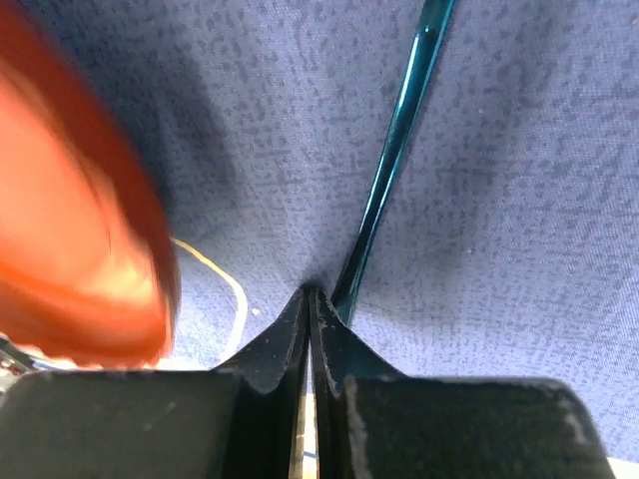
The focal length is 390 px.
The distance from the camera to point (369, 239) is 11.0 cm.
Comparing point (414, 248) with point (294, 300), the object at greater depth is point (294, 300).
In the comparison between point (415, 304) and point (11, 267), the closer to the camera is point (415, 304).
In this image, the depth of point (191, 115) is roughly 9.7 cm.
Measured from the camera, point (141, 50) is 8.7 cm away.
